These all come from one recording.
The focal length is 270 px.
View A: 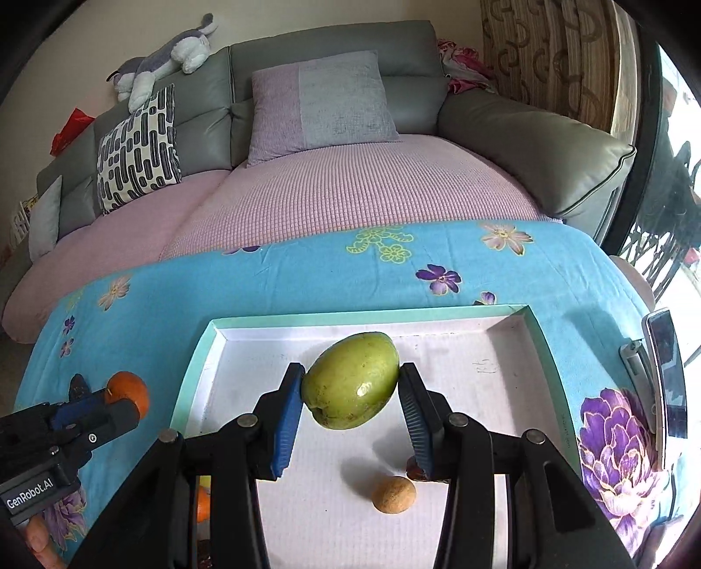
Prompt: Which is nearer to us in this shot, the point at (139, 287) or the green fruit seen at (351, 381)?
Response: Of the green fruit seen at (351, 381) and the point at (139, 287), the one nearer the lens is the green fruit seen at (351, 381).

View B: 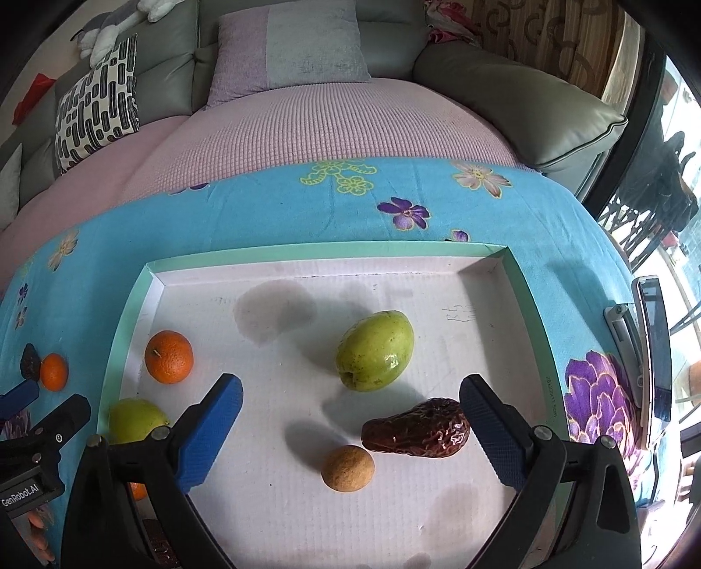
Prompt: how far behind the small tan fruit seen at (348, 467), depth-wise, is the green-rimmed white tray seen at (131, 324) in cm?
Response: Relative to the camera, the green-rimmed white tray seen at (131, 324) is deeper than the small tan fruit seen at (348, 467) by 4.6 centimetres.

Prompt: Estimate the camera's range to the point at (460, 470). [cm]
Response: The depth of the point at (460, 470) is 12.7 centimetres.

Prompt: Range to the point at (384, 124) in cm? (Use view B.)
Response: The point at (384, 124) lies at roughly 34.6 centimetres from the camera.

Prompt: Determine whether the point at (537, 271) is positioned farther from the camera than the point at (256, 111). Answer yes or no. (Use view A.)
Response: no

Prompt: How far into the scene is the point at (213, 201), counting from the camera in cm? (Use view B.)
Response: The depth at the point at (213, 201) is 25.3 centimetres.

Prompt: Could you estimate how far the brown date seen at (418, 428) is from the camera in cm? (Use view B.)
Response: The brown date seen at (418, 428) sits 11.6 centimetres from the camera.

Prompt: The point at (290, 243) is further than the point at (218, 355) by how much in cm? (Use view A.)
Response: The camera's distance to the point at (290, 243) is greater than its distance to the point at (218, 355) by 11.5 centimetres.

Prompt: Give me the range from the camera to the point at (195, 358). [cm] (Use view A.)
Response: Measured from the camera, the point at (195, 358) is 20.4 centimetres away.

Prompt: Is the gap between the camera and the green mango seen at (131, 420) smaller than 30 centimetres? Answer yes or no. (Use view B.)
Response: yes

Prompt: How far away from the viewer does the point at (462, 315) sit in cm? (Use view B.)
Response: The distance from the camera to the point at (462, 315) is 18.1 centimetres.

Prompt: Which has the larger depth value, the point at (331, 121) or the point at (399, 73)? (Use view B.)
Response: Between the point at (331, 121) and the point at (399, 73), the greater distance from the camera belongs to the point at (399, 73).

